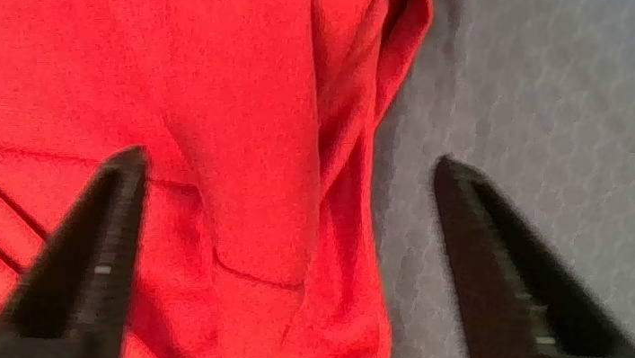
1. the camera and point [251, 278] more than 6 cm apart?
yes
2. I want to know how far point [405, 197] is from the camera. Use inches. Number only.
6.7
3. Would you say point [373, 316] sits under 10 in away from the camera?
yes
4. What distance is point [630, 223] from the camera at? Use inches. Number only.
6.8
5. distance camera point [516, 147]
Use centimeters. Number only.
16.8
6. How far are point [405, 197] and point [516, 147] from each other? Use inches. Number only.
1.3
